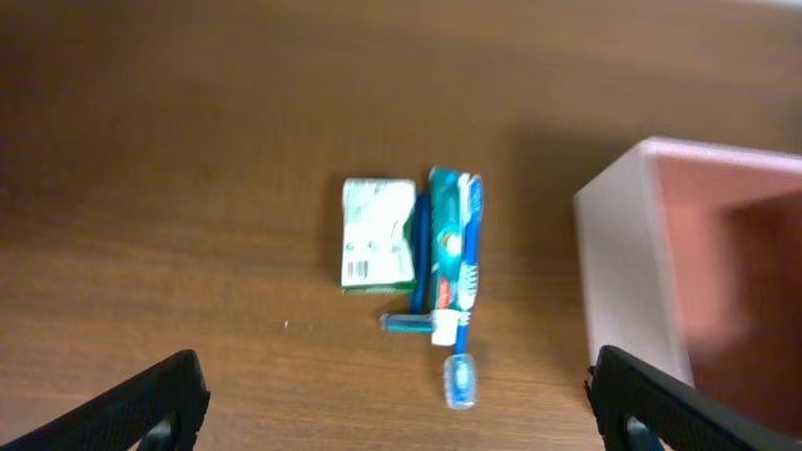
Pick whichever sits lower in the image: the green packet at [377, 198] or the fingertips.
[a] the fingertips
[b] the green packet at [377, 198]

[a]

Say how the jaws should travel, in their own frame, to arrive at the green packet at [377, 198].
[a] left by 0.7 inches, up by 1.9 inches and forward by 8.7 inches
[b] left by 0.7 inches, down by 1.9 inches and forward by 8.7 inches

[b]

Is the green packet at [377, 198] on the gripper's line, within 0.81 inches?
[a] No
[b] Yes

[a]

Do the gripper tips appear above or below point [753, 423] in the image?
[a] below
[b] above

[b]

